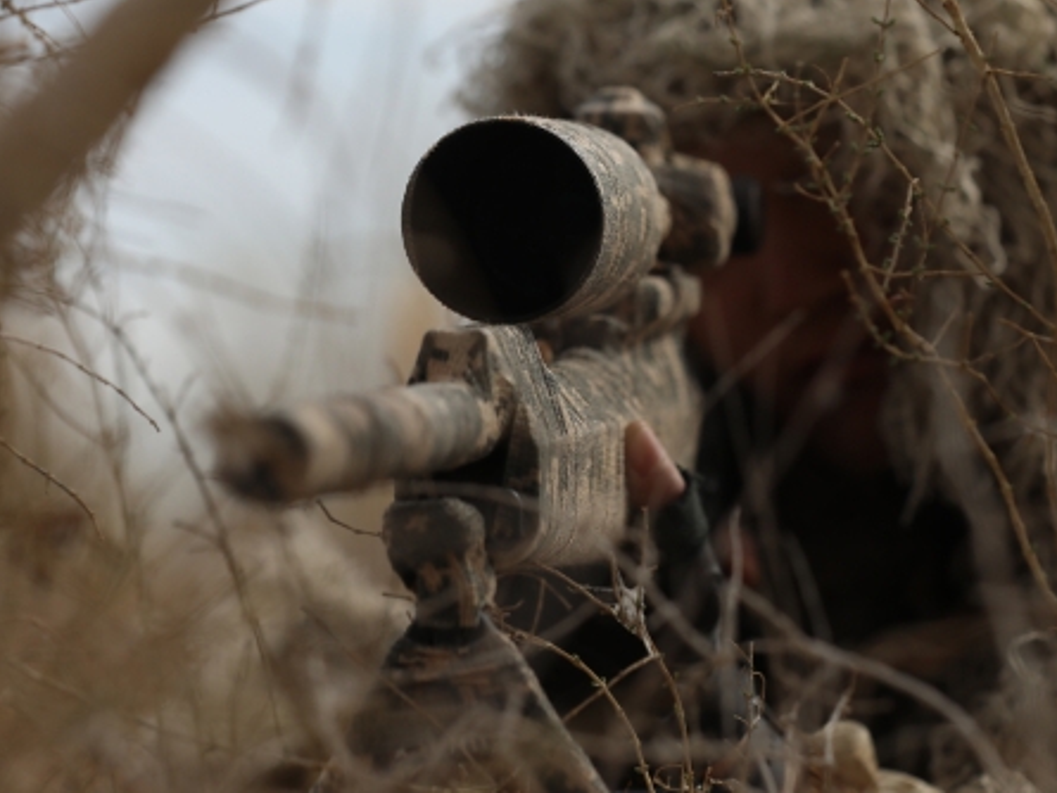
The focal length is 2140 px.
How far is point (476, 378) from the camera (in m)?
0.667
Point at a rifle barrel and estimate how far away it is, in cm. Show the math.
Pixel: (355, 440)
Endpoints: (217, 461), (499, 419)
Size in the image = √((499 - 217)² + (461 - 419)²) = 285 px
Physical size ≈ 7.6 cm
Distance from the camera = focal length × physical size / size in the image = 2140 × 7.6 / 285 = 57.1 cm
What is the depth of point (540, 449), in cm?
68.0
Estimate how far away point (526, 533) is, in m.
0.664
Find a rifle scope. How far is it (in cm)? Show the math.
Pixel: (530, 219)
Endpoints: (400, 224), (668, 212)
Size in the image = √((668 - 400)² + (224 - 212)²) = 268 px
Physical size ≈ 8.7 cm
Distance from the camera = focal length × physical size / size in the image = 2140 × 8.7 / 268 = 69.5 cm
